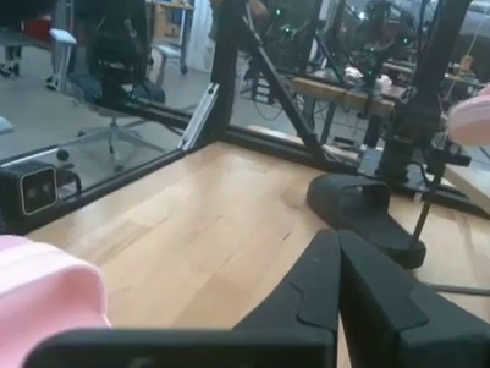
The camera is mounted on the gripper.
**Question:** If paper is unrolled rightward across the image from beyond both, which of the black slide at (347, 197) or the pink slide at (7, 292) vanishes under it second?
1: the pink slide
2: the black slide
**Answer:** 2

**Question:** If the two objects were slid sideways until they lined up along the camera's line of sight, which would block the other from view, the black slide at (347, 197) or the pink slide at (7, 292)?
1: the black slide
2: the pink slide
**Answer:** 2

**Question:** Would a coin placed midway between the black slide at (347, 197) and the pink slide at (7, 292) be on the right of the pink slide at (7, 292) in the photo?
1: yes
2: no
**Answer:** 1

**Question:** Calling sorted(objects, key=lambda o: o.y) on pixel coordinates with y pointing down, which is last, the pink slide at (7, 292) or the black slide at (347, 197)?
1: the pink slide
2: the black slide
**Answer:** 1

**Question:** If a printer prints this photo starting from its top edge, which of the black slide at (347, 197) or the pink slide at (7, 292) gets printed first?
1: the black slide
2: the pink slide
**Answer:** 1

**Question:** If a flash went off at the camera, which object would its light reach last, the pink slide at (7, 292) or the black slide at (347, 197)?
1: the pink slide
2: the black slide
**Answer:** 2

